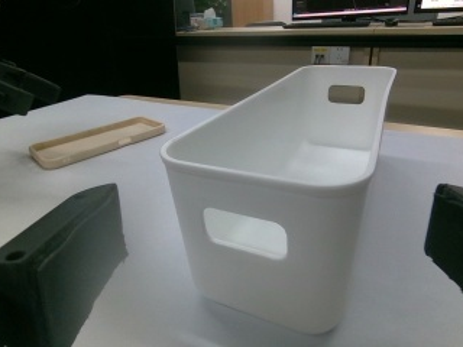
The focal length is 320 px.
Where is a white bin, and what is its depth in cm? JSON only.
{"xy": [271, 166], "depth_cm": 30.0}
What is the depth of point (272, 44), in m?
1.224
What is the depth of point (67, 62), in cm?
149.8
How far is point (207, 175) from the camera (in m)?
0.134
